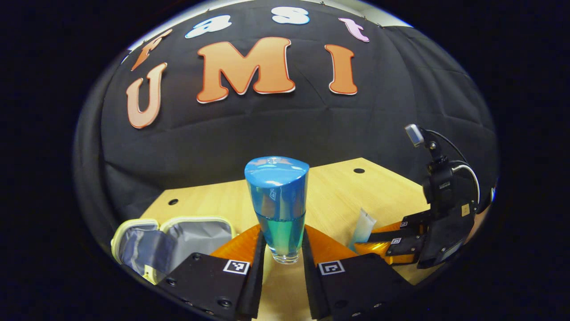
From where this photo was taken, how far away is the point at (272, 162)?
9 centimetres
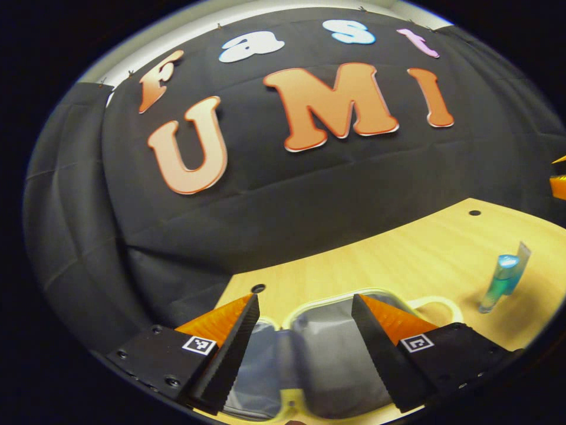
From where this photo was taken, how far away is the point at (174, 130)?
49 centimetres
